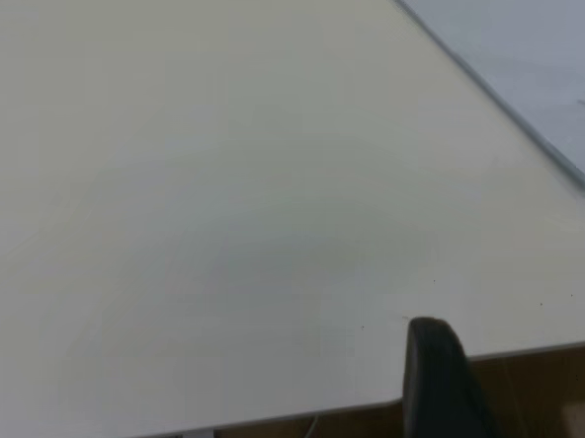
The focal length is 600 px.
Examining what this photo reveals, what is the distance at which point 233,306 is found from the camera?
0.48 m

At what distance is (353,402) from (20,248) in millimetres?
301

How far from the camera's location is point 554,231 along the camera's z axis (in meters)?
0.51

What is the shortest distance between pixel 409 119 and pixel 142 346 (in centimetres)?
30.6

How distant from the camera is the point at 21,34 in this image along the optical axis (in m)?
0.61

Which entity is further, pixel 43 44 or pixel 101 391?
pixel 43 44

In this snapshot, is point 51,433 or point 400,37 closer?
point 51,433

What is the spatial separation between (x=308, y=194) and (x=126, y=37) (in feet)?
0.83

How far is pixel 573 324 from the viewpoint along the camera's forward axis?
473mm

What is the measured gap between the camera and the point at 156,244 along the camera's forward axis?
1.676 feet

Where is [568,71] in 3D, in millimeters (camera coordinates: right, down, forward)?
(255, -137, 564)

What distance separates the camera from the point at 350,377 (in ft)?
1.50

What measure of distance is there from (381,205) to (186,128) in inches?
7.62

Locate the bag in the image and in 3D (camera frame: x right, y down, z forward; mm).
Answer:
(529, 57), at (222, -152, 573)

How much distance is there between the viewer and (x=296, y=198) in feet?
1.73

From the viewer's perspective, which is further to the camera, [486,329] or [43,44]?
[43,44]

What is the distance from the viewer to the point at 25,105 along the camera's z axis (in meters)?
0.58

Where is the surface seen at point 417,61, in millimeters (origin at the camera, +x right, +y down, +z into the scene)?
(120, -152, 583)
